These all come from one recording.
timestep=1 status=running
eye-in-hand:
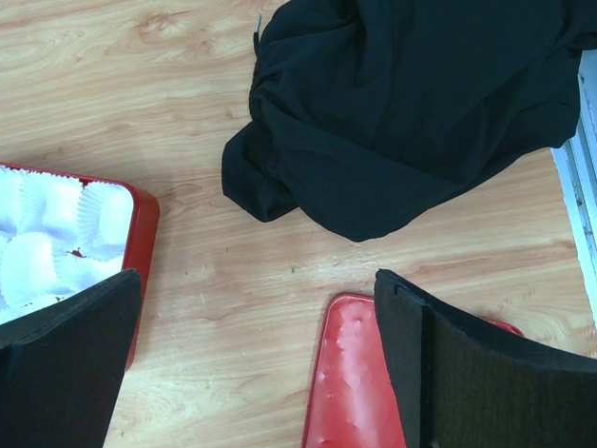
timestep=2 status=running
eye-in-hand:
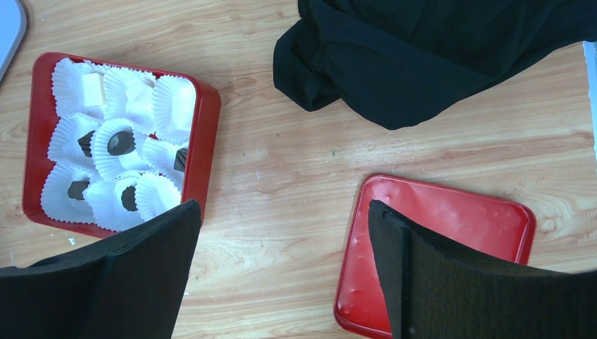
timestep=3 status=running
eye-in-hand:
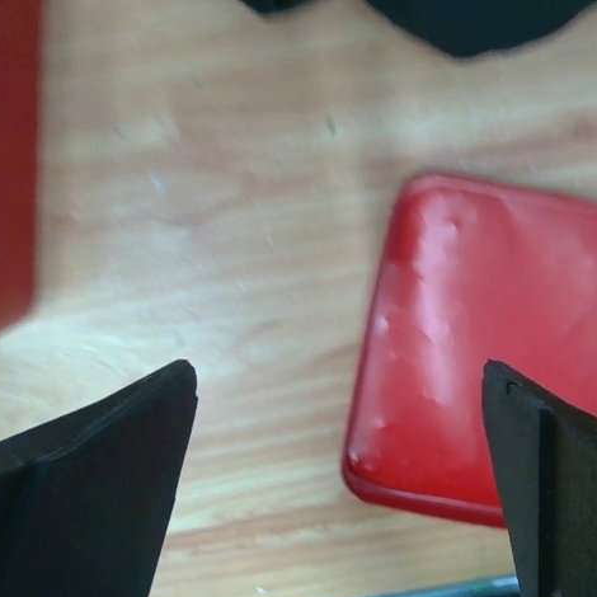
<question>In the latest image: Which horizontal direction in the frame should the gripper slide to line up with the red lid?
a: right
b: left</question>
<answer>a</answer>
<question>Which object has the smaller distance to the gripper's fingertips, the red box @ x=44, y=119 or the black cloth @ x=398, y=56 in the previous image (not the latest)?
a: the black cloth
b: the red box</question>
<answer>a</answer>
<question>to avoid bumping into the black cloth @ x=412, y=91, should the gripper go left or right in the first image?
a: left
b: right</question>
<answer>a</answer>
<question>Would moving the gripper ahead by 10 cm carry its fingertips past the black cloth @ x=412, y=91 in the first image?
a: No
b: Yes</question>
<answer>a</answer>
